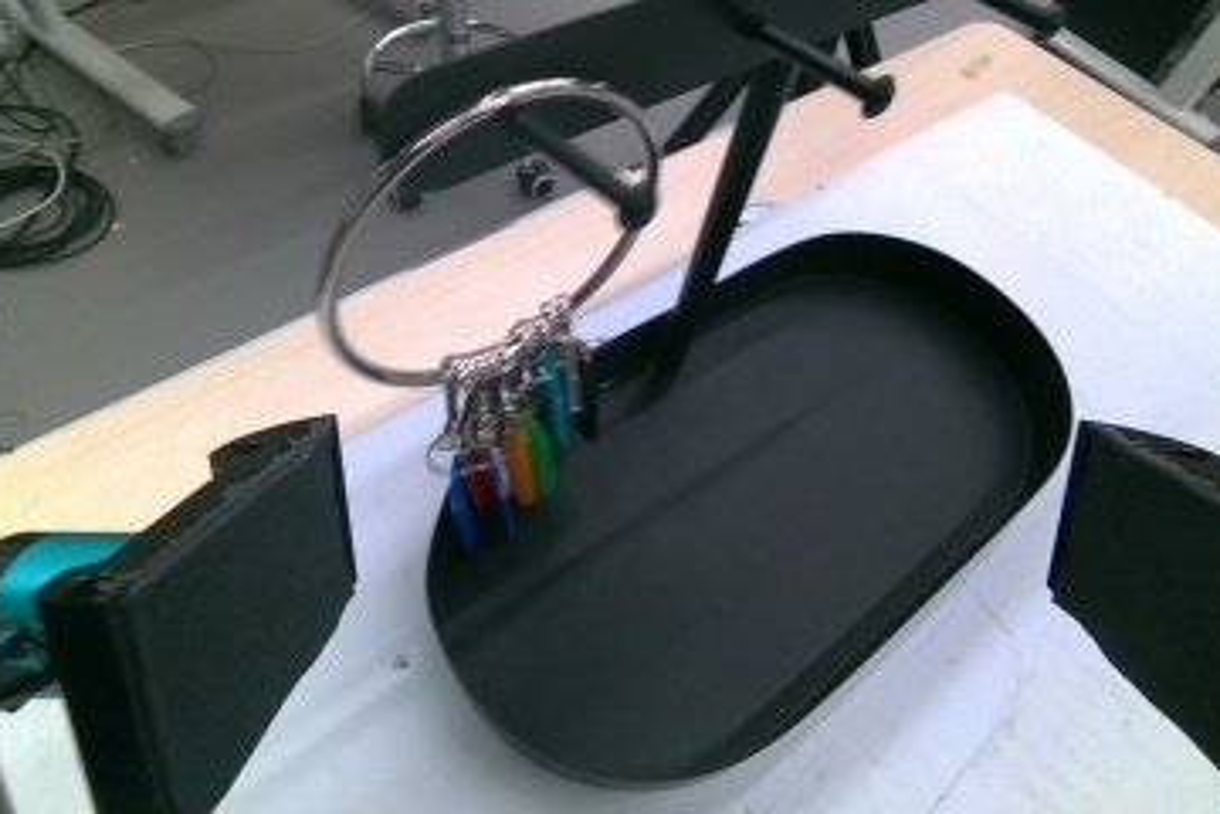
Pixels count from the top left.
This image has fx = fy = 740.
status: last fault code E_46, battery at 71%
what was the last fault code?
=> E_46
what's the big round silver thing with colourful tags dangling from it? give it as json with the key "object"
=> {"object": "key ring"}
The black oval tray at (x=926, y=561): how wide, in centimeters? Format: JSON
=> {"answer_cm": 13}
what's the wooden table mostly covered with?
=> a white sheet
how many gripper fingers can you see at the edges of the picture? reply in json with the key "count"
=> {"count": 2}
